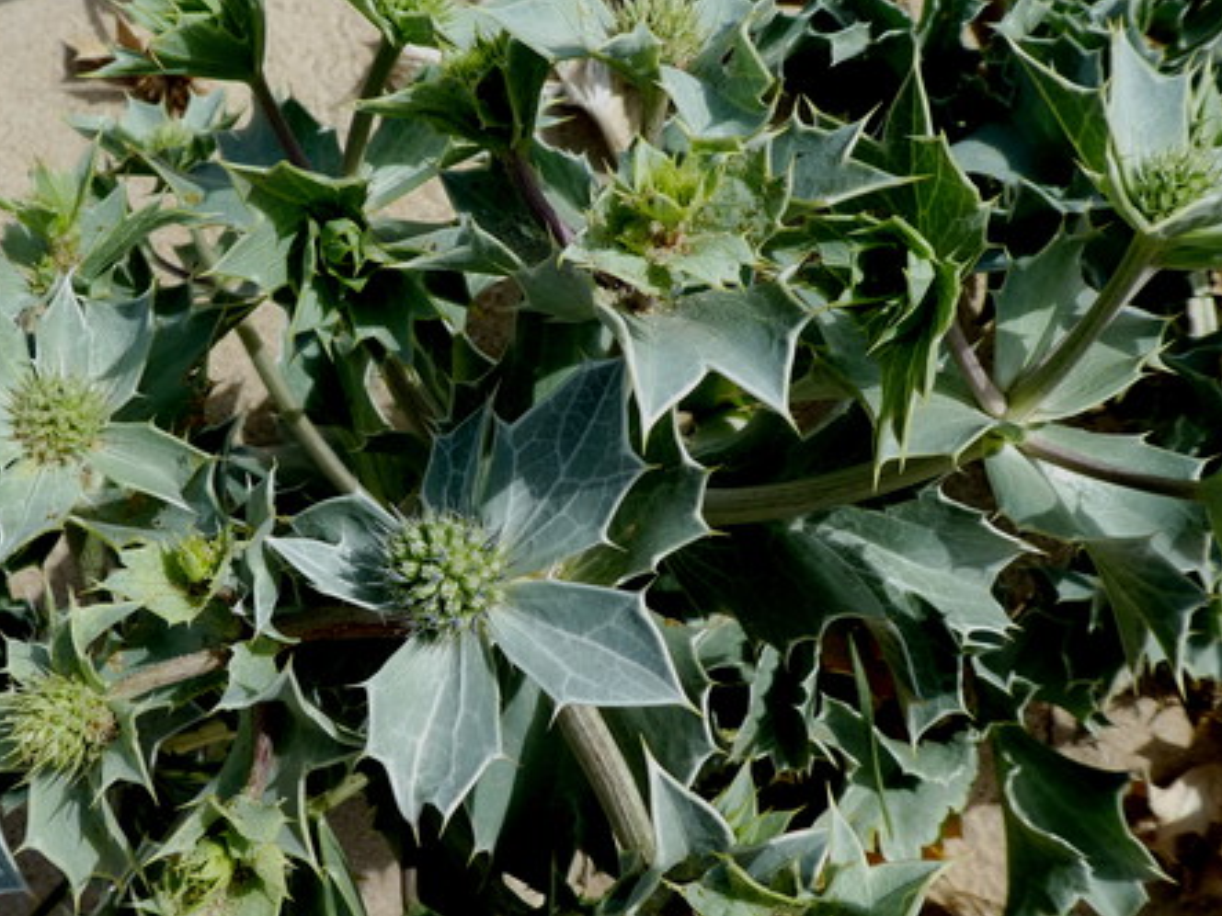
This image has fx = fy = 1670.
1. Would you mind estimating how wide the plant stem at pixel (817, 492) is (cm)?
0.7 cm
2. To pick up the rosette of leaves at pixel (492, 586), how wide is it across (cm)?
8.7 cm
